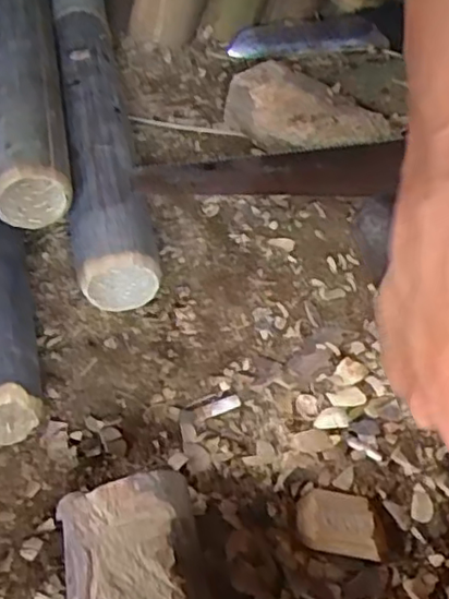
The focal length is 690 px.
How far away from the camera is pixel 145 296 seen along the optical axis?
19.62 inches

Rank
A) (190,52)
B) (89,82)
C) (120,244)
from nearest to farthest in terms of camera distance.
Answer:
1. (120,244)
2. (89,82)
3. (190,52)

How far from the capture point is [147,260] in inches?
18.76

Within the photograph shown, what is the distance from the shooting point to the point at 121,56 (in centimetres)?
70.6

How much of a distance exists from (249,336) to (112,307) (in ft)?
0.339

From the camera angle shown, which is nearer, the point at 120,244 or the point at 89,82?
the point at 120,244

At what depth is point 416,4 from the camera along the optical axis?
10.88 inches

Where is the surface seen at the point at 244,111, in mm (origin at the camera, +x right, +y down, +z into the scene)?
(19, -173, 627)

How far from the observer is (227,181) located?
534 millimetres

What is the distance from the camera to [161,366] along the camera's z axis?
19.35 inches

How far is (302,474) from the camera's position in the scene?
1.464 feet

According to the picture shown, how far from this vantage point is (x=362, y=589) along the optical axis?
1.348ft

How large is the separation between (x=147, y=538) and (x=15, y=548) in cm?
9.2

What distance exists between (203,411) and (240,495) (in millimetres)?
63

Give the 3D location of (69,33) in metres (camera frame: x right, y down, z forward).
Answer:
(-0.144, -0.247, 0.618)

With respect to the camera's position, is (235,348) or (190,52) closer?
(235,348)

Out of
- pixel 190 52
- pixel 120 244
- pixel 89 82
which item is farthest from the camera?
pixel 190 52

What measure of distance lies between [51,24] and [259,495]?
452 mm

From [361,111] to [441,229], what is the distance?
437 mm

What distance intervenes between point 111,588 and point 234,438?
14.4 cm

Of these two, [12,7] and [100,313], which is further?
[12,7]

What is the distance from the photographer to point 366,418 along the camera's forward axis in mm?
479

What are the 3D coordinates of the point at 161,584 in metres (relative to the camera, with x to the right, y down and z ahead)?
(-0.031, 0.138, 0.343)
